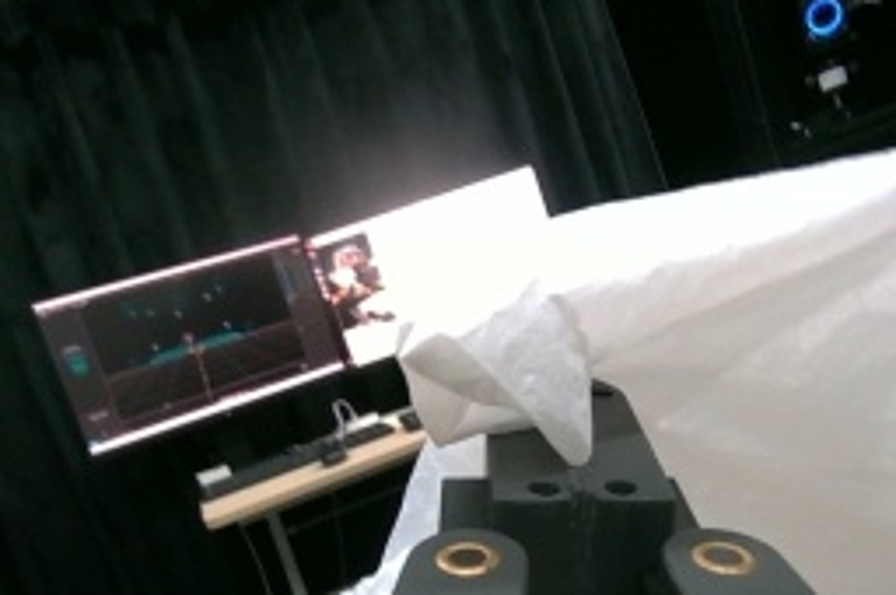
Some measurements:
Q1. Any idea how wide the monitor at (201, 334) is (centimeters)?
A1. 34.4 centimeters.

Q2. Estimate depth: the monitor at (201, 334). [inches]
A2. 67.3 inches.

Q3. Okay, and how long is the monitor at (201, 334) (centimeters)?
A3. 59.0 centimeters.

